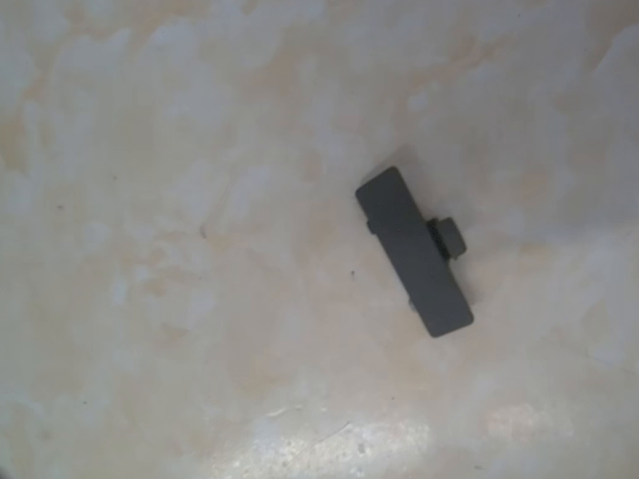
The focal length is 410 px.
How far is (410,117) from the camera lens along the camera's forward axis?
0.135 meters

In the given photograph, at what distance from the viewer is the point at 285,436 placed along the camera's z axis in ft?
0.549

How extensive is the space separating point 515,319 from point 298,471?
0.106 metres

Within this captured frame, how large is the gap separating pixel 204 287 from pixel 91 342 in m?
0.062

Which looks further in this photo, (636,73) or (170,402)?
(170,402)

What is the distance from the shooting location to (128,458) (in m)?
0.190

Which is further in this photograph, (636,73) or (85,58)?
(85,58)

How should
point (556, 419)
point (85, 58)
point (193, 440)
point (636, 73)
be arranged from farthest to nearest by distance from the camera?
point (193, 440) → point (85, 58) → point (556, 419) → point (636, 73)

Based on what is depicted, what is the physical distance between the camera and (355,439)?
16.0 cm

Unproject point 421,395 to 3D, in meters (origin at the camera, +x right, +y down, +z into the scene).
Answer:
(0.039, 0.055, 0.150)

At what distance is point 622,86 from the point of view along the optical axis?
0.119m

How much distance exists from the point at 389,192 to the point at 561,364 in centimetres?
8.1

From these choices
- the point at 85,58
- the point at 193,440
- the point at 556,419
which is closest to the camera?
the point at 556,419

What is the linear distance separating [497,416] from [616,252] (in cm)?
6.6

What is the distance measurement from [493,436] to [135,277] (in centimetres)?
15.1

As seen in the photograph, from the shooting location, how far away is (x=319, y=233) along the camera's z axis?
0.149 metres

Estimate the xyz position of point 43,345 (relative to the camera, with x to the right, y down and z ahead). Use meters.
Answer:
(-0.123, 0.045, 0.190)

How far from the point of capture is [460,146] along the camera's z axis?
0.132 m

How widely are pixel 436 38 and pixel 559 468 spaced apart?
145 millimetres

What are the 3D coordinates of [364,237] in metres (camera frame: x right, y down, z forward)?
(0.016, 0.000, 0.145)

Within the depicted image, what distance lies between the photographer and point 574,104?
122 mm

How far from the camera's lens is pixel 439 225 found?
5.35 inches

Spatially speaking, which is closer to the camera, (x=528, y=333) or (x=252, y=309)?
(x=528, y=333)
